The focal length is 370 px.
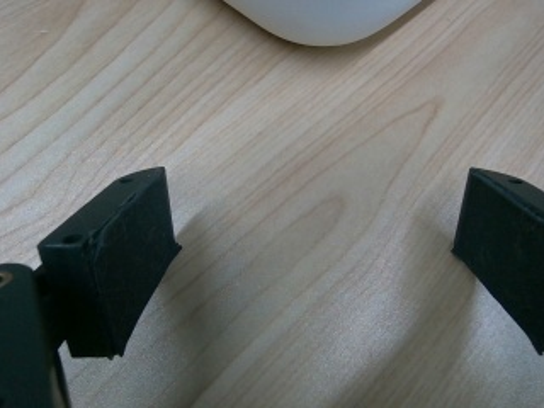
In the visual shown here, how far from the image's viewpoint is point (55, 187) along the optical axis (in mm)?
113

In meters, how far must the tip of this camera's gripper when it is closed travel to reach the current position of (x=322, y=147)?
0.024

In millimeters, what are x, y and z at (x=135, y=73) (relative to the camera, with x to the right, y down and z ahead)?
(-47, -45, 130)

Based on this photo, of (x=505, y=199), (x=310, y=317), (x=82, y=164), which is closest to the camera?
(x=505, y=199)

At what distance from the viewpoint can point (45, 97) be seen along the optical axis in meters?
0.127

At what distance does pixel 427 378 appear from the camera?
3.44 inches

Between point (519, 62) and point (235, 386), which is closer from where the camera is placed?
point (235, 386)

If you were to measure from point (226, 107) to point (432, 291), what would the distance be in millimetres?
84

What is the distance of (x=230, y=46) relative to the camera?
0.437 ft

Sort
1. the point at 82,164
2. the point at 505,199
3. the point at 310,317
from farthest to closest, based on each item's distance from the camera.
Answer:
the point at 82,164, the point at 310,317, the point at 505,199

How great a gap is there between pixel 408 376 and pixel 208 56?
0.118 m

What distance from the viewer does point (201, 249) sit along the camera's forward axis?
103mm

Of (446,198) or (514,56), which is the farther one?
(514,56)

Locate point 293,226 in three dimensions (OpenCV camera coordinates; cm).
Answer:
(0.6, 0.6, 10.5)

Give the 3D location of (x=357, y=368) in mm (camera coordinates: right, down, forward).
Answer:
(21, 40, 89)

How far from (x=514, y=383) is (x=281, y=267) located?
64mm

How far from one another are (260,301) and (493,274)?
5.6cm

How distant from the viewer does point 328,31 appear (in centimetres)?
12.4

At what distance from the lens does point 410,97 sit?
0.121 meters

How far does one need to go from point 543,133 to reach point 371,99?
5.6 centimetres

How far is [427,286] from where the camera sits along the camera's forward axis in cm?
9.6

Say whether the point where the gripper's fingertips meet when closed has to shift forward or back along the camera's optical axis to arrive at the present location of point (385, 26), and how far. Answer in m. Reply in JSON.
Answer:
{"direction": "forward", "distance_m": 0.018}

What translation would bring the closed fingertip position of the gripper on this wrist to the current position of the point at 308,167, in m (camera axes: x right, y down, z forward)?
(-0.005, -0.018, 0.000)

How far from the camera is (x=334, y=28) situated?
123 mm

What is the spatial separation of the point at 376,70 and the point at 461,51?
0.033 meters

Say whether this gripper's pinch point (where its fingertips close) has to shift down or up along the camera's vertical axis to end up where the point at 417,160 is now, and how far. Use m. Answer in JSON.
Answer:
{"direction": "up", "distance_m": 0.020}

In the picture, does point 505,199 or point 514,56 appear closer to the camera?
point 505,199
